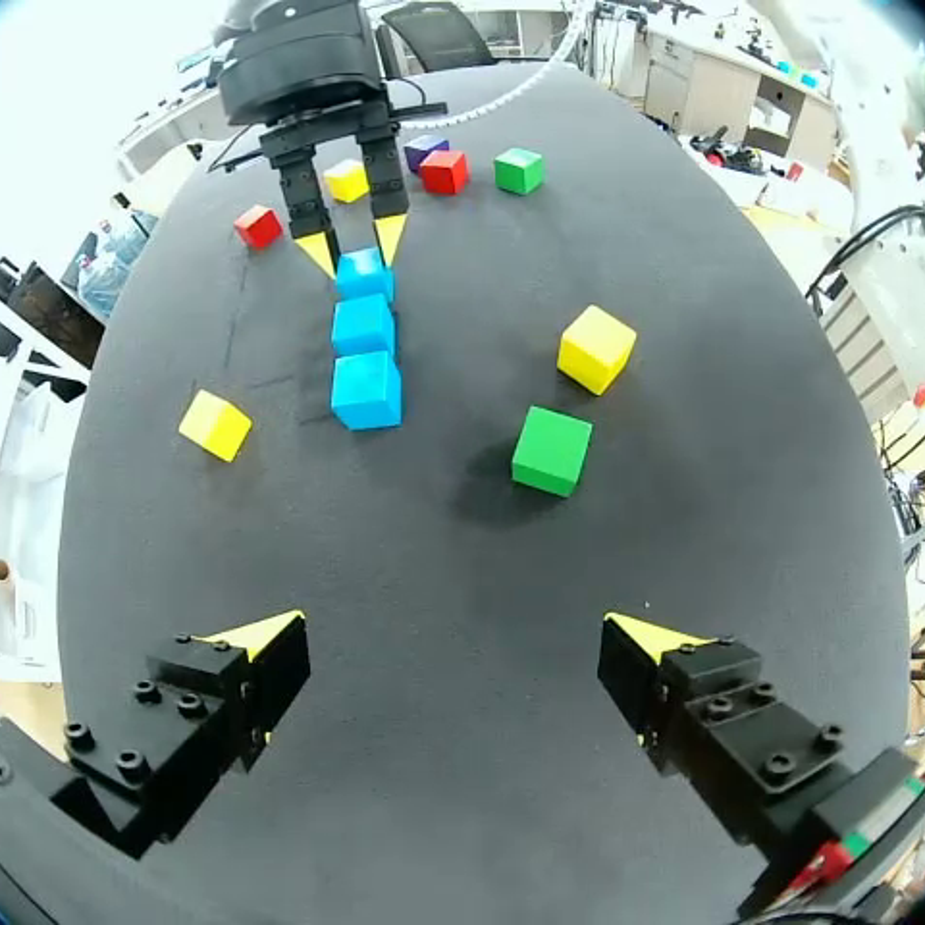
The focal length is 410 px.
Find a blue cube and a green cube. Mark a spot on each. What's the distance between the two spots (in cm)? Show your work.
Blue cube: at (367, 390), depth ≈ 19.8 cm
Green cube: at (552, 448), depth ≈ 17.6 cm
Offset in the image plane ≈ 9.2 cm
Depth offset = 19.8 - 17.6 = 2.2 cm
Straight-line distance = √(offset in the image plane² + depth offset²) = √(9.2² + 2.2²) = 9.5 cm
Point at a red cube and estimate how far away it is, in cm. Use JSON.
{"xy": [444, 172], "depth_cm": 26.7}
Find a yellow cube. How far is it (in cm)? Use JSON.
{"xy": [598, 345], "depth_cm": 18.8}
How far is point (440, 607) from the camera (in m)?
0.19
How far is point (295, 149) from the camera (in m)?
0.16
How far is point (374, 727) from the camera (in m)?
0.17
